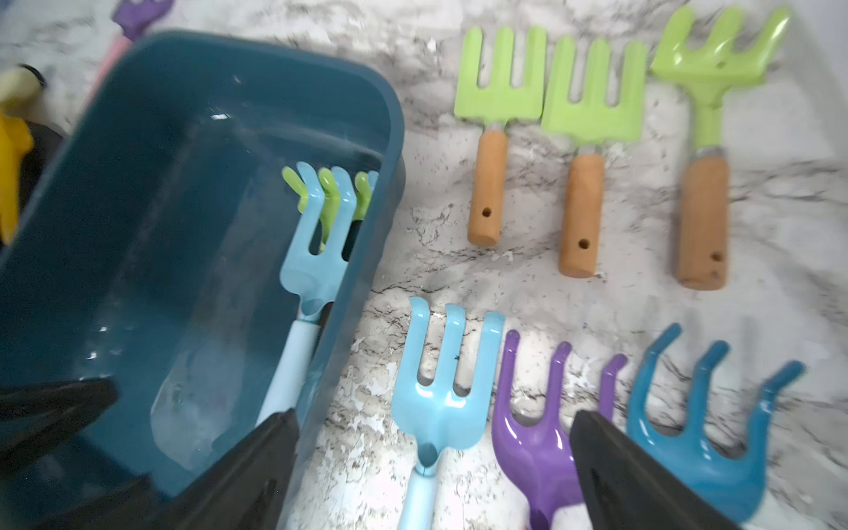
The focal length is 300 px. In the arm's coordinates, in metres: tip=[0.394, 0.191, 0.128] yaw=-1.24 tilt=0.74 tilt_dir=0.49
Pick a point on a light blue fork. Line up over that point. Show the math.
Light blue fork: pixel (310, 274)
Spot straight below the gripper: (450, 389)
Offset right in the image ≈ -0.095 m
Offset up in the image ≈ 0.069 m
Image right, in the arm's axes = (cos(yaw), sin(yaw)) = (cos(-1.24), sin(-1.24)) = (0.325, -0.946)
Image up, in the arm's axes = (-sin(yaw), cos(yaw)) = (0.946, 0.325)
Move = offset right × image right + offset up × image up = -0.095 × (0.325, -0.946) + 0.069 × (0.946, 0.325) = (0.034, 0.112) m
Goal = tip + move = (0.394, 0.191) + (0.034, 0.112) = (0.428, 0.303) m
Distance to move = √(0.034² + 0.112²) = 0.117 m
Lined up before the move (within 0.02 m)? 0.117 ≥ 0.02, so no
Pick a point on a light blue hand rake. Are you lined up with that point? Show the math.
Light blue hand rake: pixel (443, 418)
Spot straight below the gripper: (450, 389)
Offset right in the image ≈ -0.005 m
Offset up in the image ≈ -0.017 m
Image right, in the arm's axes = (cos(yaw), sin(yaw)) = (cos(-1.24), sin(-1.24)) = (0.325, -0.946)
Image up, in the arm's axes = (-sin(yaw), cos(yaw)) = (0.946, 0.325)
Move = offset right × image right + offset up × image up = -0.005 × (0.325, -0.946) + (-0.017) × (0.946, 0.325) = (-0.018, -0.001) m
Goal = tip + move = (0.394, 0.191) + (-0.018, -0.001) = (0.376, 0.190) m
Distance to move = √((-0.018)² + (-0.001)²) = 0.018 m
Lined up (within 0.02 m)? 0.018 < 0.02, so yes
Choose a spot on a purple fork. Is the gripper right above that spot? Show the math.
Purple fork: pixel (534, 457)
Spot straight below the gripper: (450, 389)
Offset right in the image ≈ 0.051 m
Offset up in the image ≈ -0.036 m
Image right, in the arm's axes = (cos(yaw), sin(yaw)) = (cos(-1.24), sin(-1.24)) = (0.325, -0.946)
Image up, in the arm's axes = (-sin(yaw), cos(yaw)) = (0.946, 0.325)
Move = offset right × image right + offset up × image up = 0.051 × (0.325, -0.946) + (-0.036) × (0.946, 0.325) = (-0.017, -0.060) m
Goal = tip + move = (0.394, 0.191) + (-0.017, -0.060) = (0.377, 0.131) m
Distance to move = √((-0.017)² + (-0.060)²) = 0.062 m
Lined up (within 0.02 m)? 0.062 ≥ 0.02, so no
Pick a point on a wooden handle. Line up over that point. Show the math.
Wooden handle: pixel (490, 172)
Spot straight below the gripper: (450, 389)
Offset right in the image ≈ 0.032 m
Offset up in the image ≈ 0.138 m
Image right, in the arm's axes = (cos(yaw), sin(yaw)) = (cos(-1.24), sin(-1.24)) = (0.325, -0.946)
Image up, in the arm's axes = (-sin(yaw), cos(yaw)) = (0.946, 0.325)
Move = offset right × image right + offset up × image up = 0.032 × (0.325, -0.946) + 0.138 × (0.946, 0.325) = (0.141, 0.015) m
Goal = tip + move = (0.394, 0.191) + (0.141, 0.015) = (0.535, 0.206) m
Distance to move = √(0.141² + 0.015²) = 0.142 m
Lined up before the move (within 0.02 m)? 0.142 ≥ 0.02, so no
